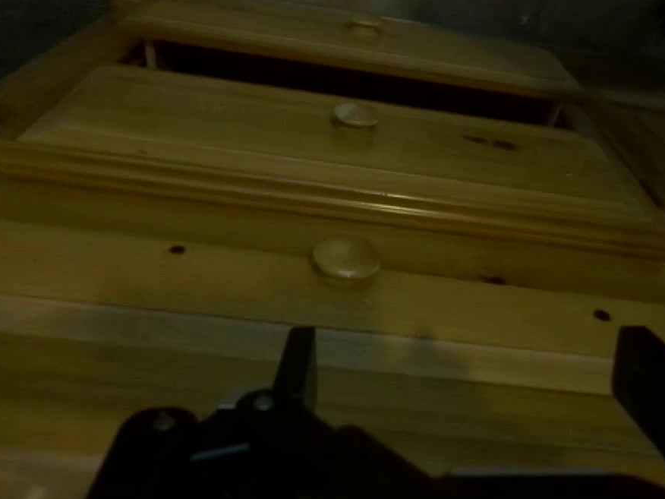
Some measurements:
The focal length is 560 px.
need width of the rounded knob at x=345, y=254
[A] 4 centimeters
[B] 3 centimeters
A
